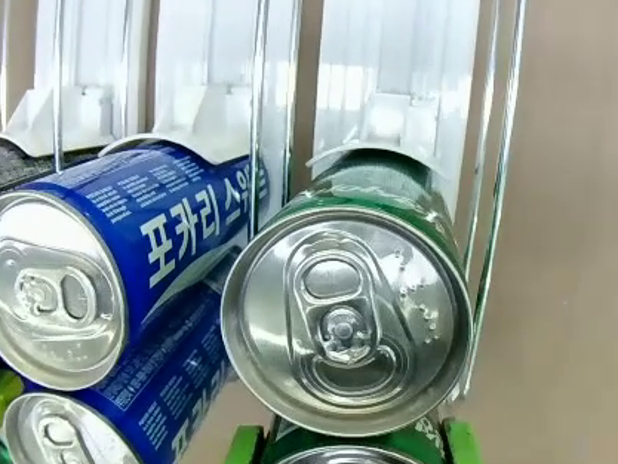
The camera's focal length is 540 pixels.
[request] Is the camera more than 7 centimeters away from the spot at pixel (328,441)?
[A] No
[B] Yes
[reply] [B] Yes
[request] What's the distance to the spot at pixel (547,310) from the camera position?
[A] 24.0 centimeters
[B] 49.6 centimeters
[reply] [A] 24.0 centimeters
[request] Work out how far the spot at pixel (328,441) is from the spot at pixel (74,239).
[A] 7.4 centimeters
[B] 3.9 centimeters
[reply] [A] 7.4 centimeters
[request] which one closer to camera, the spot at pixel (212,432) or the spot at pixel (74,239)?
[A] the spot at pixel (212,432)
[B] the spot at pixel (74,239)
[reply] [B] the spot at pixel (74,239)
